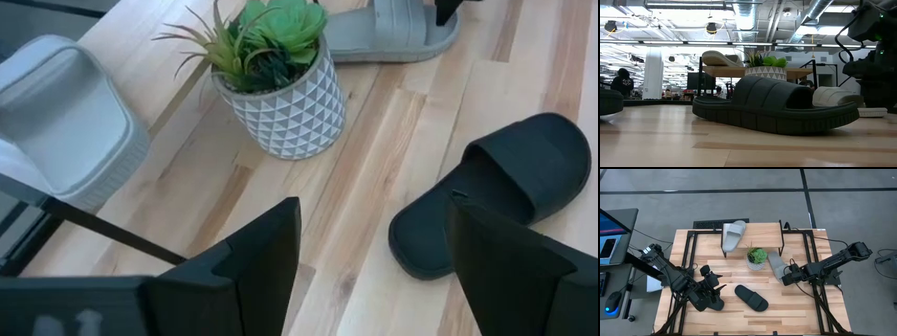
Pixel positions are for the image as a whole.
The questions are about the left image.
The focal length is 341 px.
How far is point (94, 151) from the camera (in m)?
0.259
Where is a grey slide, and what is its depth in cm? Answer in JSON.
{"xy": [389, 26], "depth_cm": 45.6}
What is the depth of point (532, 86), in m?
0.431
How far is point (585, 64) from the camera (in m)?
0.433
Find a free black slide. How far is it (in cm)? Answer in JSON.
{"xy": [492, 196], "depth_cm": 32.8}
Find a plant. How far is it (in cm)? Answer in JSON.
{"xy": [277, 73], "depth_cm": 31.9}
